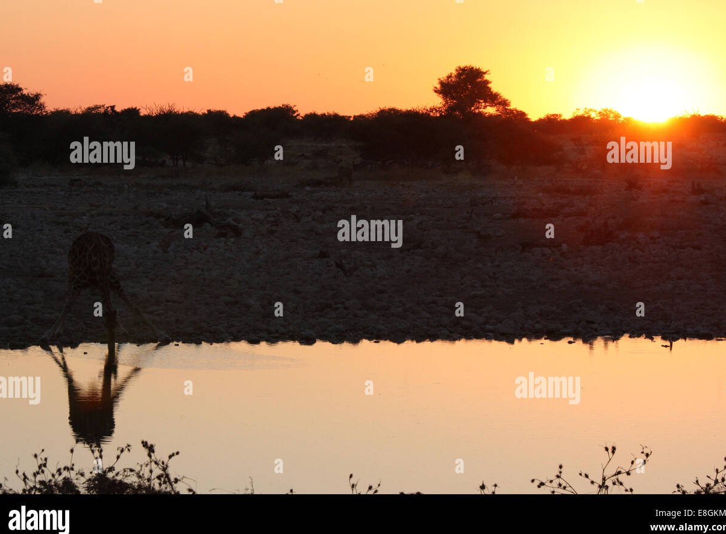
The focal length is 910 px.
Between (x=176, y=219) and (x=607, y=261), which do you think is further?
(x=176, y=219)

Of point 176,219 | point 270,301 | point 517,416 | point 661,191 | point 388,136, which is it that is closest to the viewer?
point 517,416

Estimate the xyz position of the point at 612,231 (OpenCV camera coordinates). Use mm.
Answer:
(4449, -629, 16118)

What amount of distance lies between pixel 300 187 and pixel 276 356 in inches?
636

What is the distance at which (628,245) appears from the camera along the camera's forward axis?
50.2 feet

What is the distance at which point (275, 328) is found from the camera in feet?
35.7

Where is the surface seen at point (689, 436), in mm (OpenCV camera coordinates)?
(2492, 1294, 6906)

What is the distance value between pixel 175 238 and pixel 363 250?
11.4ft

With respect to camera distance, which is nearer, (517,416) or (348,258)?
(517,416)

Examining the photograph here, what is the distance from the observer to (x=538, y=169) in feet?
117

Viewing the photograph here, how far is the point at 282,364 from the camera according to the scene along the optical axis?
9.39m

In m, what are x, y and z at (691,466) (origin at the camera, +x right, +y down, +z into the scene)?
(2.23, 1.36, 6.16)

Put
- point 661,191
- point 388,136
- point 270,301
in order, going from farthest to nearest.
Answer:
1. point 388,136
2. point 661,191
3. point 270,301

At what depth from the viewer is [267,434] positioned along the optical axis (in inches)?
273

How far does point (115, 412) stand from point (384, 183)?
20384 mm

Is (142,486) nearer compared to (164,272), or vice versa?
(142,486)

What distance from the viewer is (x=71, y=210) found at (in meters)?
20.3

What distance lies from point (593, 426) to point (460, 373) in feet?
6.59

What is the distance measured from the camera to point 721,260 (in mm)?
14199

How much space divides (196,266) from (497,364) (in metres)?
6.17

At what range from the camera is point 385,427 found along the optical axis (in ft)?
23.4

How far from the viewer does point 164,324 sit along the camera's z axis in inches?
438
